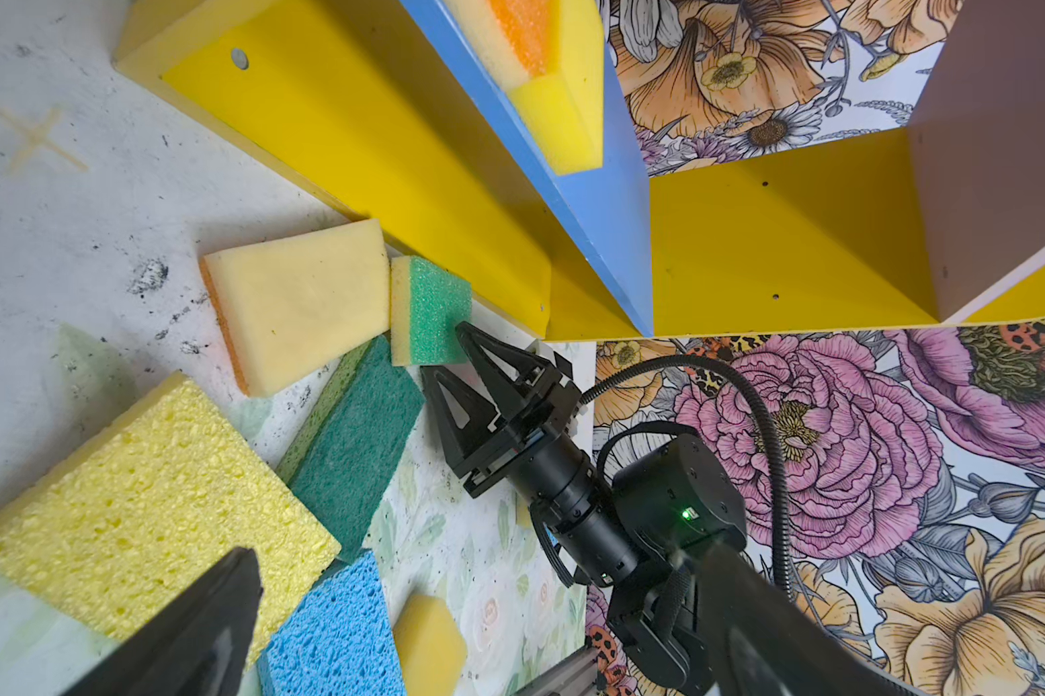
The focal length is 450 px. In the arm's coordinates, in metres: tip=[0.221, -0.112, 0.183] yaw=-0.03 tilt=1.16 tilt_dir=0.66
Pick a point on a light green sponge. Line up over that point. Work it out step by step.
Light green sponge: at (430, 306)
Going straight down, the gripper lands at: (112, 500)
Offset right in the picture ≈ 0.177 m
Offset up in the picture ≈ 0.095 m
Picture right, in the arm's axes = (cos(yaw), sin(yaw)) = (cos(-0.03), sin(-0.03)) = (1.000, -0.030)
Picture up, in the arm's axes = (-sin(yaw), cos(yaw)) = (0.030, 1.000)
Move = offset right · picture right + offset up · picture up = 0.177 · (1.000, -0.030) + 0.095 · (0.030, 1.000) = (0.180, 0.090) m
Target = tip + move = (0.221, -0.112) + (0.180, 0.090) = (0.401, -0.022) m
Distance to move = √(0.180² + 0.090²) = 0.201 m
Lined up before the move (within 0.02 m)? 0.201 ≥ 0.02, so no
